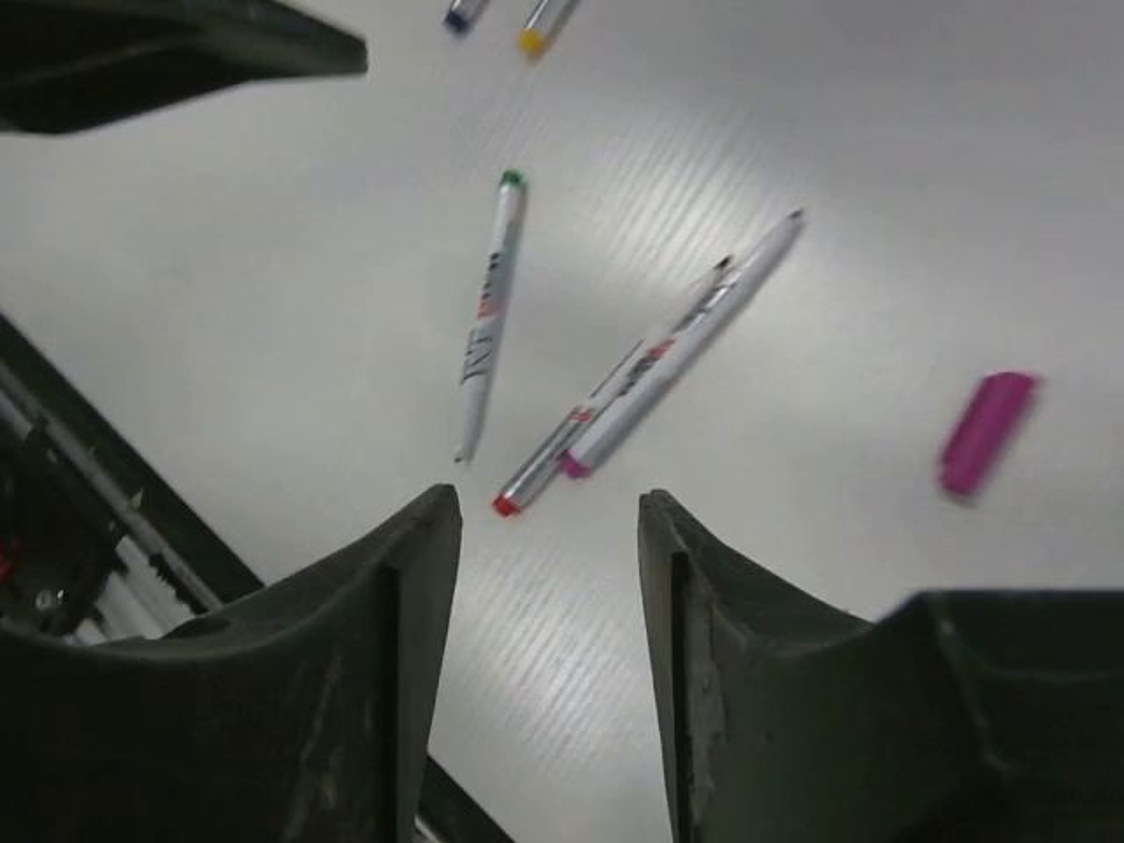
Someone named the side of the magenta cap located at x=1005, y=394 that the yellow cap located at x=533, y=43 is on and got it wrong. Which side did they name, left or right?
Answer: right
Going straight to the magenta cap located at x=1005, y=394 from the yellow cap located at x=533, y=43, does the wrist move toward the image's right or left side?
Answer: right
